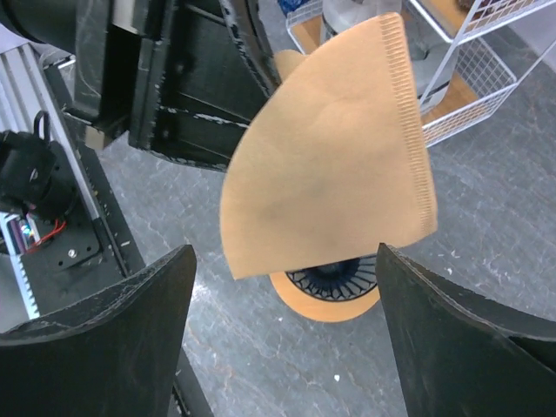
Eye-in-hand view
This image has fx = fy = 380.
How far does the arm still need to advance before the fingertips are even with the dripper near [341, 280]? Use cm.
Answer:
8cm
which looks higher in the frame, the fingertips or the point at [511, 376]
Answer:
The fingertips
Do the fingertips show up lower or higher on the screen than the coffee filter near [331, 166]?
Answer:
Lower
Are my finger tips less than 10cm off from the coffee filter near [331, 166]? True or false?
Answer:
True
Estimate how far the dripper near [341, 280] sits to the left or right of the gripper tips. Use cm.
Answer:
5cm to the right
